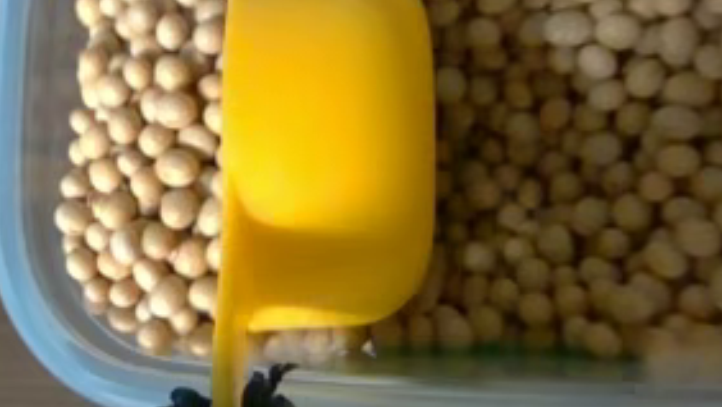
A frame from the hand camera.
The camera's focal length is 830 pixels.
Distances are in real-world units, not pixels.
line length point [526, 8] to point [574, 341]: 2 inches.
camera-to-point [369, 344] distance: 6 inches.
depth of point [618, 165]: 6 inches.
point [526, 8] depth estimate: 6 inches.
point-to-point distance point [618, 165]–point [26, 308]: 4 inches.
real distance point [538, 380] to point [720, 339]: 1 inch.
